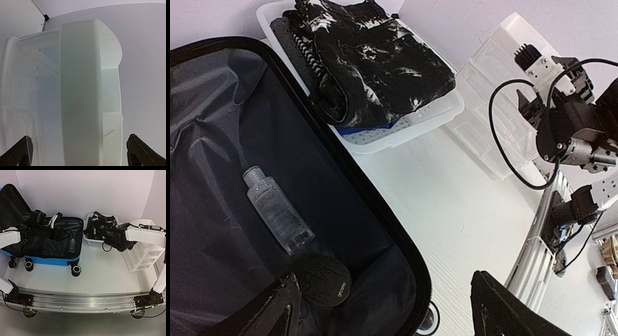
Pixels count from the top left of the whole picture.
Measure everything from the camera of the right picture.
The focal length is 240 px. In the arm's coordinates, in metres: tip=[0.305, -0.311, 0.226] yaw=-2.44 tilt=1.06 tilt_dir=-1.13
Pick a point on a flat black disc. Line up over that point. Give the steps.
Flat black disc: pixel (326, 279)
Where the gripper would land: (316, 290)
Error right in the picture ≈ 0.010 m
Error up in the picture ≈ 0.015 m
Picture right, in the arm's axes = (cos(yaw), sin(yaw)) = (cos(-2.44), sin(-2.44)) = (-0.764, -0.645)
Picture up, in the arm's axes = (-sin(yaw), cos(yaw)) = (0.645, -0.764)
Move = error right × picture right + error up × picture up = 0.010 × (-0.764, -0.645) + 0.015 × (0.645, -0.764) = (0.002, -0.018) m
New position = tip + move = (0.305, -0.311) + (0.002, -0.018) = (0.307, -0.329) m
Length of the move = √(0.002² + (-0.018)²) = 0.018 m
Lined up before moving (within 0.02 m)? 0.018 < 0.02, so yes
